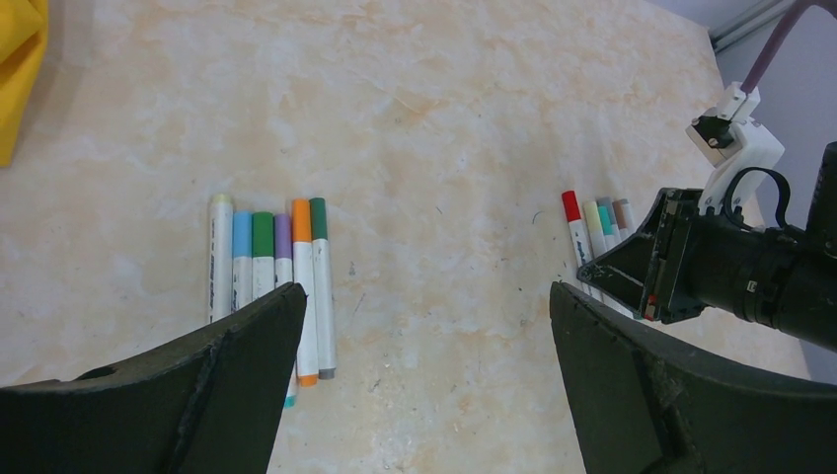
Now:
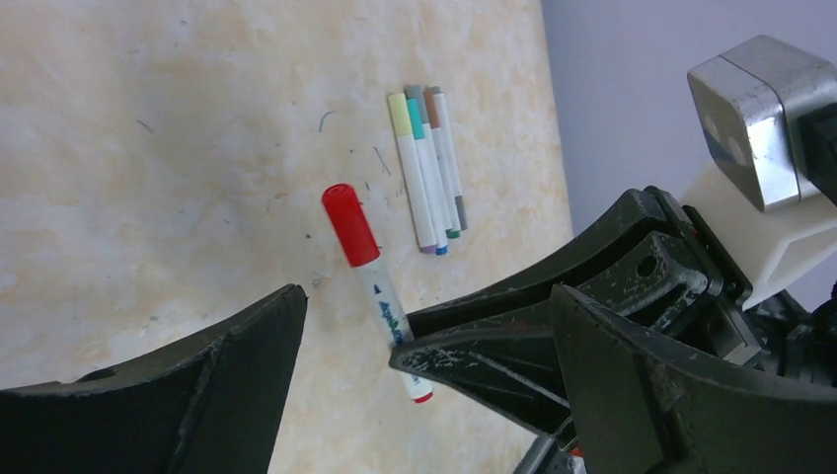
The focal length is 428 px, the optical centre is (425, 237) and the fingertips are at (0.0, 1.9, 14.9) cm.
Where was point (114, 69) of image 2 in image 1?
[428, 182]
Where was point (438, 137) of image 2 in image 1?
[625, 235]
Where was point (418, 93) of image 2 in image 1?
[607, 202]
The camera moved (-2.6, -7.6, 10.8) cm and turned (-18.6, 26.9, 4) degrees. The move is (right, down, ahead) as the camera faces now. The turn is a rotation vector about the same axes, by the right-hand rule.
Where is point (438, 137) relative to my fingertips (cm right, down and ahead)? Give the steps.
Match in image 1: (625, 235)
Lens distortion: small
Corrected for the turn = (625, 235) rotated by (18.6, -26.9, -4) degrees = (409, 89)
Parallax in y = 89 - 137 = -48 px
Pixels from centre = 89 - 237 = -148 px
Depth = (focal length * move down - pixels from centre * move ahead) / parallax = (428 * (-7.6) - (-148) * 10.8) / (-48) = (-3252.8 - (-1598.4)) / (-48) = -1654.4 / (-48) = 34.5 cm
Right of the camera = (x - centre x) * depth / focal length = (438 - 425) * 34.5 / 428 = 1.0 cm
Down from the camera = (y - centre y) * depth / focal length = (137 - 237) * 34.5 / 428 = -8.1 cm
Offset = (right, down, depth) - fingertips = (1.0, -8.1, 34.5) - (0.0, 1.9, 14.9) = (1.0, -10.0, 19.6) cm
If I closed now, would that point be between the fingertips? no
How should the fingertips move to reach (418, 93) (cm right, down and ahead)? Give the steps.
Match in image 1: (607, 202)
Lens distortion: small
Corrected for the turn = (607, 202) rotated by (18.6, -26.9, -4) degrees = (393, 54)
Parallax in y = 54 - 93 = -39 px
Pixels from centre = 54 - 237 = -183 px
Depth = (focal length * move down - pixels from centre * move ahead) / parallax = (428 * (-7.6) - (-183) * 10.8) / (-39) = (-3252.8 - (-1976.4)) / (-39) = -1276.4 / (-39) = 32.7 cm
Right of the camera = (x - centre x) * depth / focal length = (418 - 425) * 32.7 / 428 = -0.5 cm
Down from the camera = (y - centre y) * depth / focal length = (93 - 237) * 32.7 / 428 = -11.0 cm
Offset = (right, down, depth) - fingertips = (-0.5, -11.0, 32.7) - (0.0, 1.9, 14.9) = (-0.5, -12.9, 17.8) cm
If I closed now, would that point be between the fingertips? no
